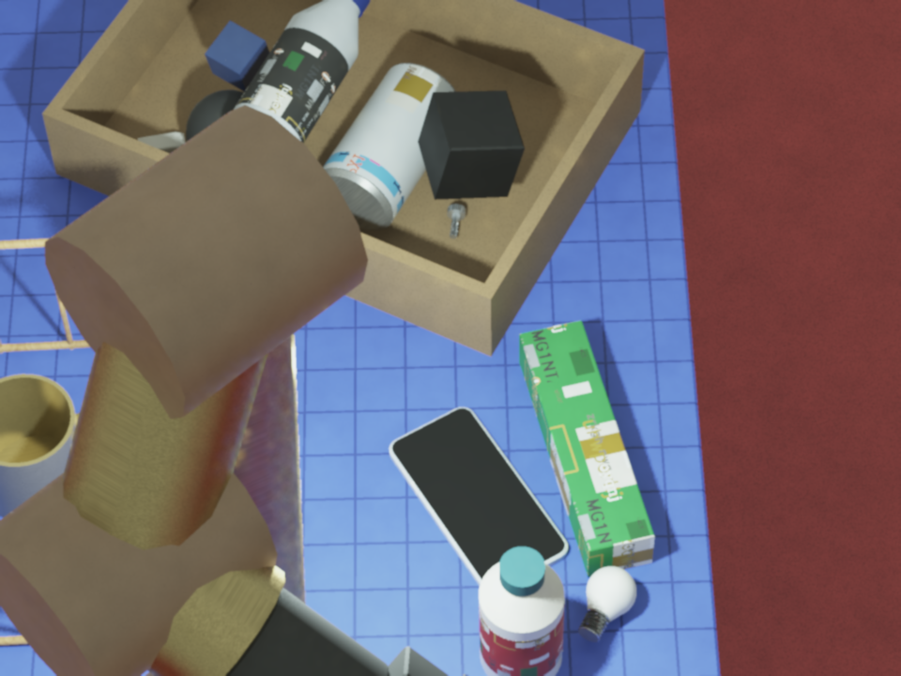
Input: Where along the depth axis is the can seen at (386,145), counting from the camera in metres?
Output: about 1.99 m
Input: Where along the depth axis is the bolt seen at (455,216), counting from the camera in metres?
Output: about 2.02 m
Input: Where along the depth axis is the bulb seen at (606,600), counting from the camera in metres?
Output: about 1.81 m
Input: Where along the depth axis is the cube seen at (470,145), counting from the camera in metres?
Output: about 1.94 m
Input: Where along the depth axis is the spot at (9,100), counting from the camera in metres?
Output: about 2.11 m
Input: Where along the depth axis is the spot at (717,504), counting from the camera in metres?
Output: about 2.84 m
Input: what is distance of the spot at (560,97) to the camera
In metres, please.
Output: about 2.10 m
